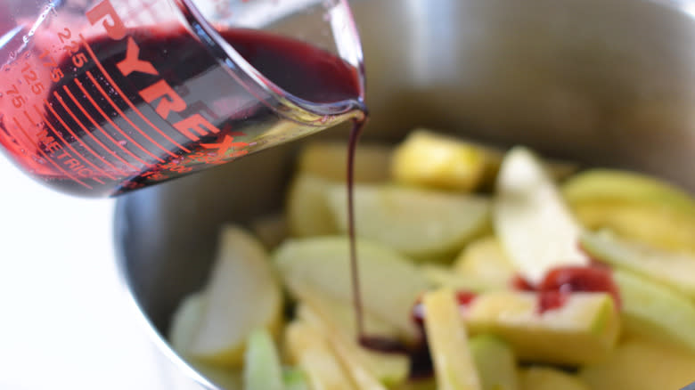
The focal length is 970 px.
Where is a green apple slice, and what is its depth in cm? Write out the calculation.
Pixel: (412, 218)
Edges: (331, 207), (487, 225)
Size in pixels = √((487 - 331)² + (225 - 207)²) = 157 px
True size ≈ 6.3 cm
Distance = focal length · true size / size in pixels = 970 · 6.3 / 157 = 38.9 cm
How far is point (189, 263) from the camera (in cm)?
38.4
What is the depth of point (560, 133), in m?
0.407
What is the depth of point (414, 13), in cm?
40.3
